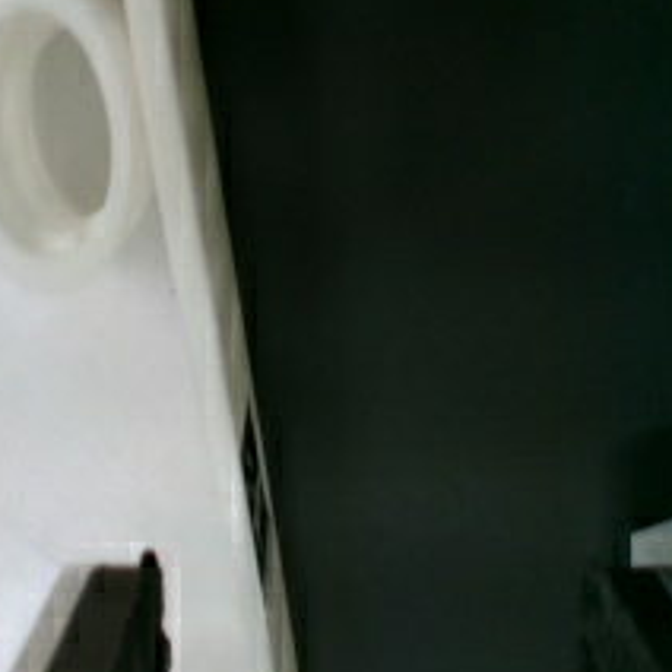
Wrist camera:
how far away is the spot at pixel (568, 131) from the camera in this shot
(Unit: centimetres) Just the number.
12.8
The spot at pixel (667, 331) — depth (centimetres)? Just the number.
14.1
How far off is the spot at pixel (185, 572) from whoever took this picture (centimetres)? Just the number.
13.6
What is the distance between the spot at pixel (448, 264) and the spot at pixel (442, 372), measured point to point (centimetres)? Just the number.
1.7
Depth estimate for the spot at pixel (496, 362), please. (Unit: centimetres) Just the number.
13.8
How far does the spot at pixel (448, 264) lie from the point of view of this shot (centimetres)? Just the number.
13.2
What depth would a depth sensor at the camera report for the spot at pixel (515, 55) (centimetres)? Just the number.
12.4
